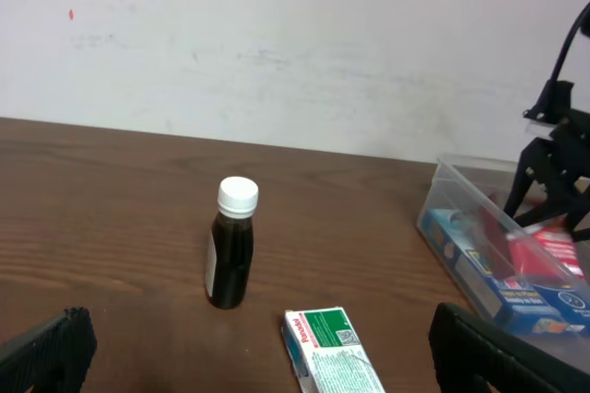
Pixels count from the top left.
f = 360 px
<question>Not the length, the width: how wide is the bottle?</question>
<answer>1.4 inches</answer>
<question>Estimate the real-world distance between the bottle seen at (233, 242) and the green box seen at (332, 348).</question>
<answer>4.2 inches</answer>
